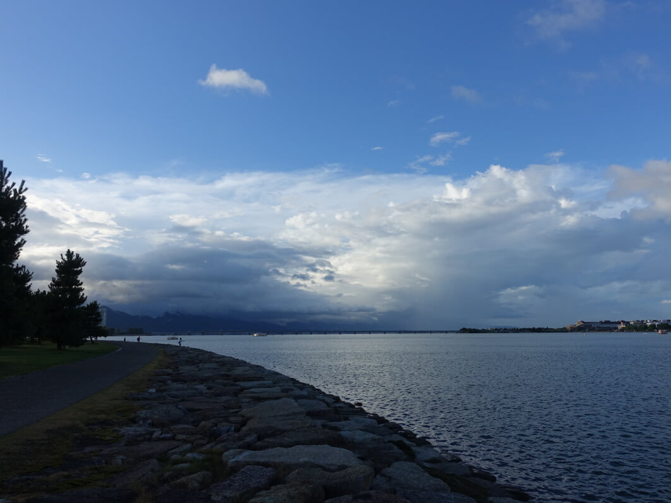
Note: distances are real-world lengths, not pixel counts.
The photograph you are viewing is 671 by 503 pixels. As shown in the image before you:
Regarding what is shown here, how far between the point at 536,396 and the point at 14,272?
3875 cm

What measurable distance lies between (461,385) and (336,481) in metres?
32.7

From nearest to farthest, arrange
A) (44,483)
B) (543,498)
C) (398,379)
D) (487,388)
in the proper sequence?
(44,483) → (543,498) → (487,388) → (398,379)

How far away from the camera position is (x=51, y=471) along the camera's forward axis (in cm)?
928

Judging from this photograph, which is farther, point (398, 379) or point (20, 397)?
point (398, 379)

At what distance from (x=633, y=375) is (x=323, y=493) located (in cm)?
4680

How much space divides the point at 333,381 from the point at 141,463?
119ft

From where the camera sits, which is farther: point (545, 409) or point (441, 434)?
point (545, 409)

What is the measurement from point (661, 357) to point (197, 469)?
81950mm

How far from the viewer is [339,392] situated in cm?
3668

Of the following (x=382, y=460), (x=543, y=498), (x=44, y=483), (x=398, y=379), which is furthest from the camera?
(x=398, y=379)

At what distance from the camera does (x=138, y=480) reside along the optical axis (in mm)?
8731

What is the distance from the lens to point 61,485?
844cm

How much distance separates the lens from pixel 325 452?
415 inches

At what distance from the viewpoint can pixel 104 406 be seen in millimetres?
17017

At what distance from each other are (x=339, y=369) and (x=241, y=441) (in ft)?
159

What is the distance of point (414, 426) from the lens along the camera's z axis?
23.4 m

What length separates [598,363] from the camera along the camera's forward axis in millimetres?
60075

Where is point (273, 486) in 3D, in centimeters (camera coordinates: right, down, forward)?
(-107, 408, 828)

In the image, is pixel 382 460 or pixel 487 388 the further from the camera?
pixel 487 388

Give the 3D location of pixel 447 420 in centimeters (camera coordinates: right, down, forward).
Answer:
(576, 872, 2452)

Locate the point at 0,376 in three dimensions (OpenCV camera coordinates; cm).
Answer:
(-1824, 682, 2616)

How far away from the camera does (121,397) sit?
19.6 m
